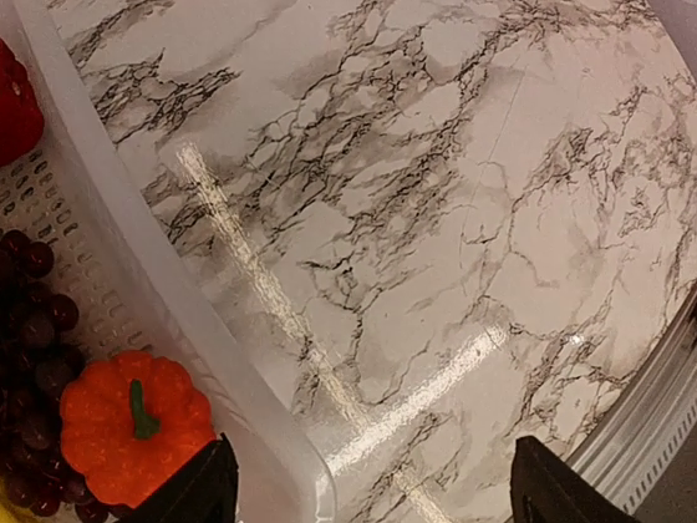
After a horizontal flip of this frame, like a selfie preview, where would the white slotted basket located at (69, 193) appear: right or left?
Right.

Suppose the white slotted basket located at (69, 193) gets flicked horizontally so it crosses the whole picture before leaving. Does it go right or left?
Right.

